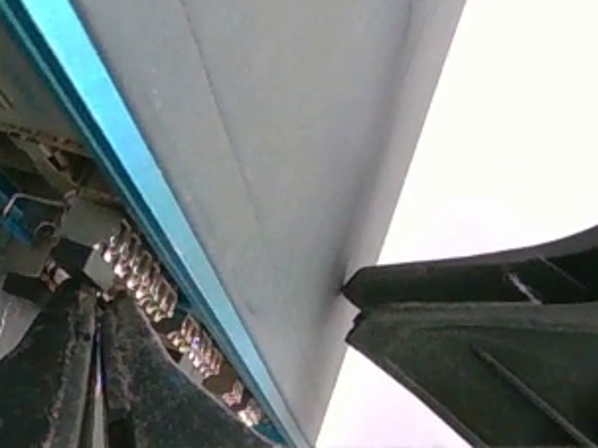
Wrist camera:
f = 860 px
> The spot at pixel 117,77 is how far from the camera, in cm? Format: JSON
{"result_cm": 9.0}
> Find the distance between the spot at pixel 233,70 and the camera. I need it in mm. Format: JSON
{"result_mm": 128}
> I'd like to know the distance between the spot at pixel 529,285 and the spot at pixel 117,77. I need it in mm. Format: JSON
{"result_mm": 244}
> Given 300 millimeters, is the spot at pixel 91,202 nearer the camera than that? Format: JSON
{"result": true}
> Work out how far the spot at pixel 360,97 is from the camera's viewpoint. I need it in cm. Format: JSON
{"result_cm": 24.0}
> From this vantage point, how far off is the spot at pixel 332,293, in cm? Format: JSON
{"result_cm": 29.0}
